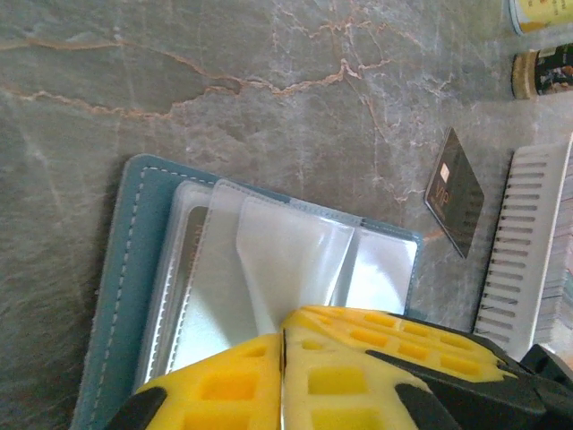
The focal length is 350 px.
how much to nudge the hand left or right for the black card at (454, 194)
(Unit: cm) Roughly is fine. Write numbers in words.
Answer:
Right: eleven centimetres
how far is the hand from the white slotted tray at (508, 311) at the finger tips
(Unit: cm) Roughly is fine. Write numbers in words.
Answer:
Twenty-five centimetres
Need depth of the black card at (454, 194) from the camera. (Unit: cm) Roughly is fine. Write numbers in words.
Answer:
Twenty-three centimetres
